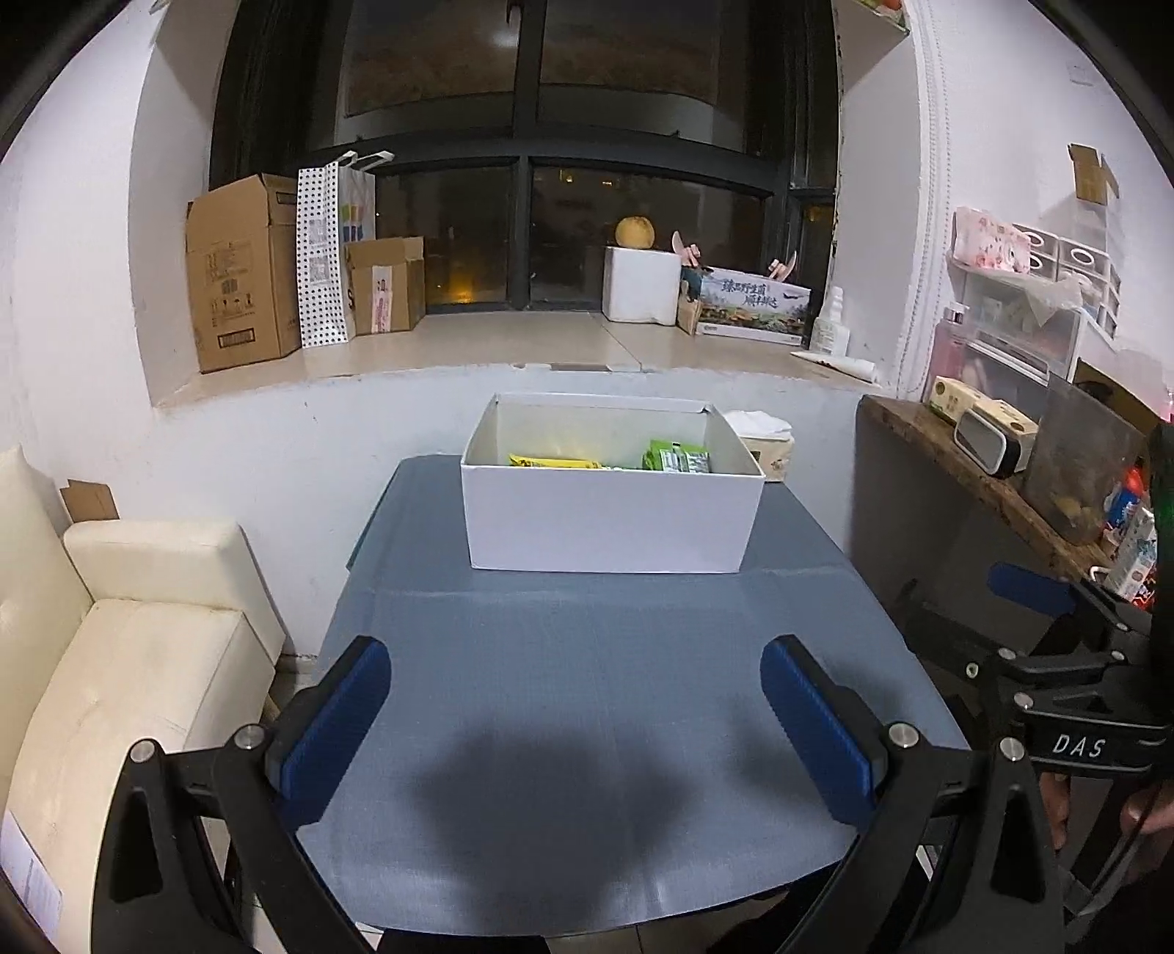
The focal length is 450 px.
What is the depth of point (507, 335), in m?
0.822
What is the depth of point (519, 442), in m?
0.596
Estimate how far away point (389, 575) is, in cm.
43.5
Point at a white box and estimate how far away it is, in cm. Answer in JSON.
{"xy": [527, 518], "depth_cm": 42.0}
